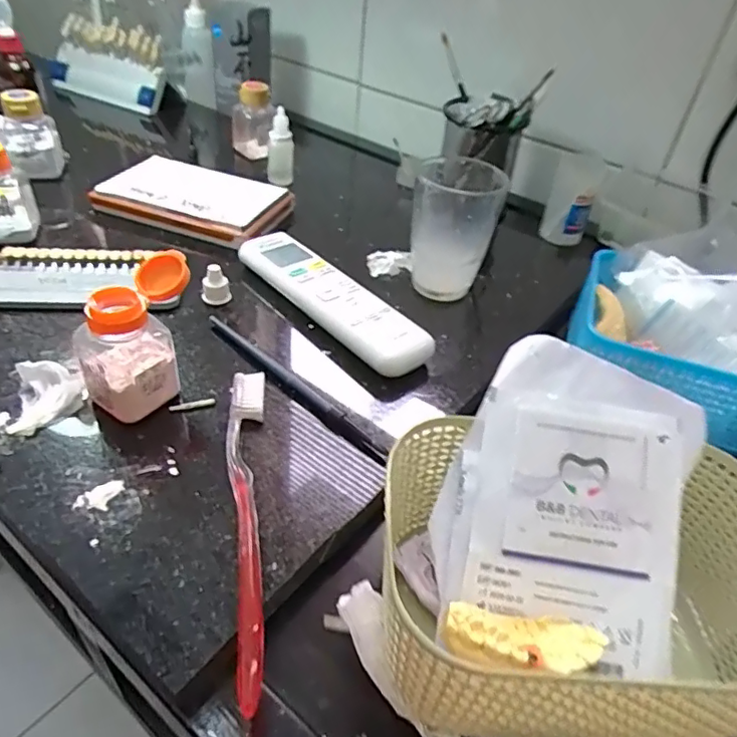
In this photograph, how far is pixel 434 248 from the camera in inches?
17.05

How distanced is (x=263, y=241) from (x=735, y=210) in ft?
1.453

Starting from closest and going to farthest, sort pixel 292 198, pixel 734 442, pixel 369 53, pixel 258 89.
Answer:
pixel 734 442
pixel 292 198
pixel 258 89
pixel 369 53

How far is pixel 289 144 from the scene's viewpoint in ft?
1.844

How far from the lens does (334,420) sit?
33.7 cm

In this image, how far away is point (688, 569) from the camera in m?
0.286

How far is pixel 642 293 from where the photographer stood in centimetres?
42.4

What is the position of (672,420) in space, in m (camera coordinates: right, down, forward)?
(0.139, 0.024, 0.260)

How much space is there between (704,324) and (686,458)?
171 millimetres

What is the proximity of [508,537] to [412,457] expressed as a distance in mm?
56

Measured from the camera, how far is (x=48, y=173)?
1.838ft

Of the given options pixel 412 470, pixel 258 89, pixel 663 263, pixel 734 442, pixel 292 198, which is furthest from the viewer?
pixel 258 89

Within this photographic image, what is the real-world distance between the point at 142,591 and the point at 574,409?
0.211m

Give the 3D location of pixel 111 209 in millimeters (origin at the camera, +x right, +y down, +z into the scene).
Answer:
(-229, -142, 507)

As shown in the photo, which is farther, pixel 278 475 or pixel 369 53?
pixel 369 53

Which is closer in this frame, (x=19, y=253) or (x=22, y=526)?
(x=22, y=526)

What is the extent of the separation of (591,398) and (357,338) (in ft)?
0.541

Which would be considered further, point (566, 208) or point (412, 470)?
point (566, 208)

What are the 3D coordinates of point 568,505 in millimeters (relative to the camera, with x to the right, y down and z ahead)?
(88, 60, 250)

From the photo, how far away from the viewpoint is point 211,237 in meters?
0.485

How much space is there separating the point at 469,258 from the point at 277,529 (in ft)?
0.819

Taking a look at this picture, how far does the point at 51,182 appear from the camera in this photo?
1.814 ft

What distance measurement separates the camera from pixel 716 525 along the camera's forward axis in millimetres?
273
